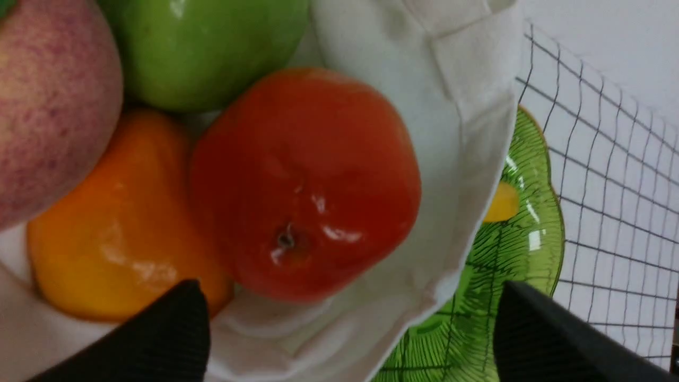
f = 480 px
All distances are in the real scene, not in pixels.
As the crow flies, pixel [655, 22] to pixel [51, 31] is 18.2 inches.
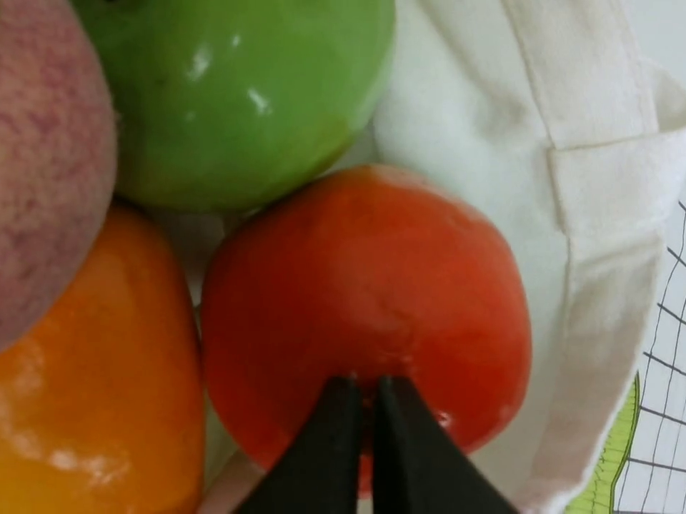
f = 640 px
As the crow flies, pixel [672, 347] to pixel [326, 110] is 22.5 inches.
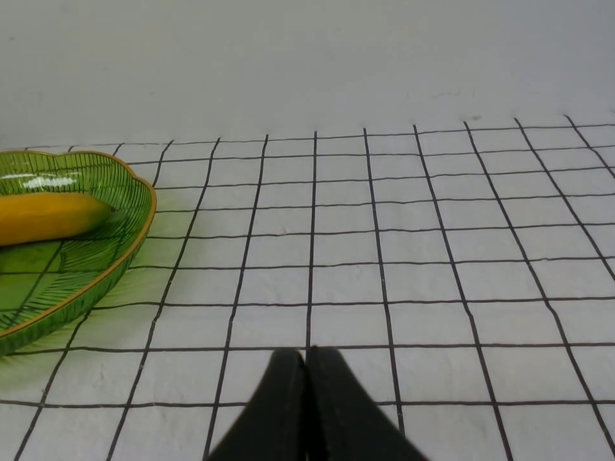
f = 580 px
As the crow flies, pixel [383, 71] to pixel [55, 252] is 12.9 inches.
